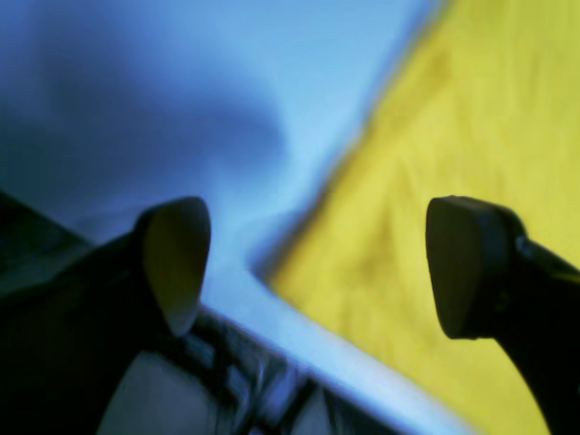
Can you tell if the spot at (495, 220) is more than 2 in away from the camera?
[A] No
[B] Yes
B
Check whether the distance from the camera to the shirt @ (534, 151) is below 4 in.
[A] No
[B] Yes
A
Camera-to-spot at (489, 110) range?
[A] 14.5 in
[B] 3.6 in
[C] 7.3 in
C
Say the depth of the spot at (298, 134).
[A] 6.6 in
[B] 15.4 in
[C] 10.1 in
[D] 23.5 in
A
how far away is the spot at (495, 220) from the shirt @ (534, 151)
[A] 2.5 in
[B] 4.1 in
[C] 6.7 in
C
